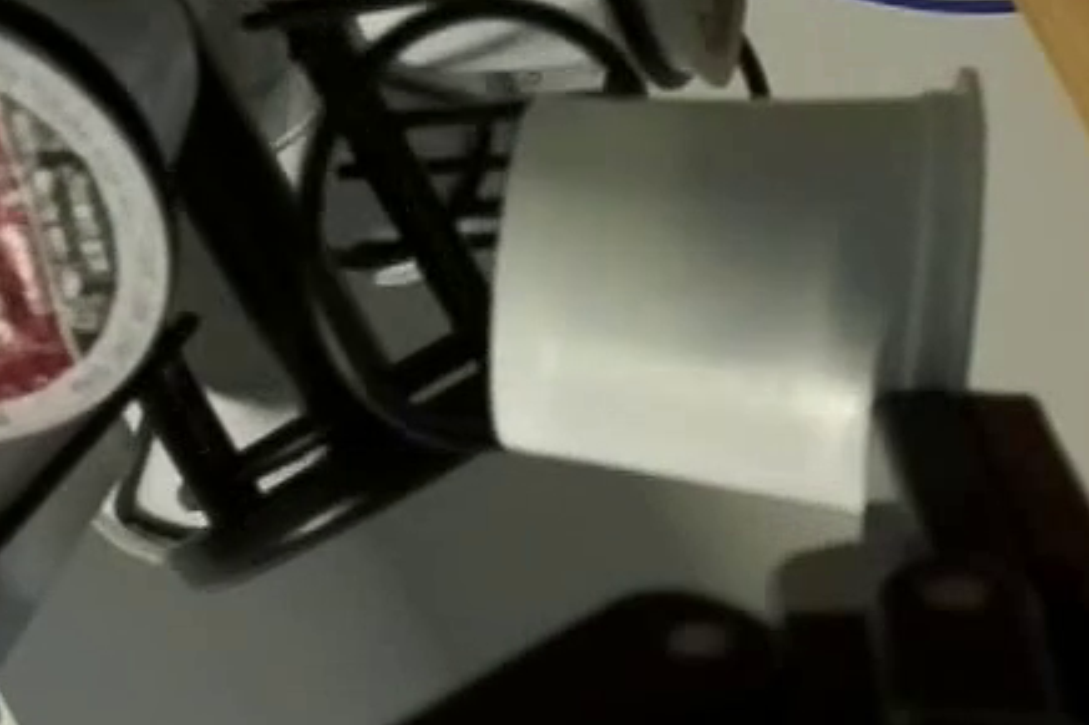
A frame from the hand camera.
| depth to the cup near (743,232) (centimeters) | 18 |
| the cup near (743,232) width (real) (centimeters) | 5 |
